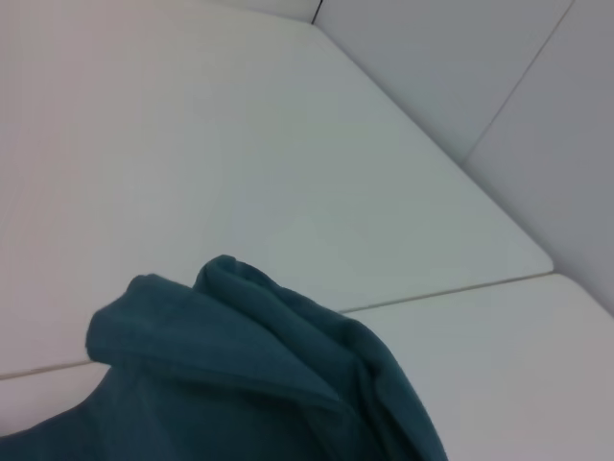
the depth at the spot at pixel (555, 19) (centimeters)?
approx. 69.5 cm

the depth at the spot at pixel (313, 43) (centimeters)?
approx. 93.4 cm

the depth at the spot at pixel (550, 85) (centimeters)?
approx. 70.8 cm

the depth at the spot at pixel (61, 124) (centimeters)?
approx. 51.2 cm

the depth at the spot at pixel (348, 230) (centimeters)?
approx. 57.1 cm

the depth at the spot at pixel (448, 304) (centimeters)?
approx. 54.5 cm

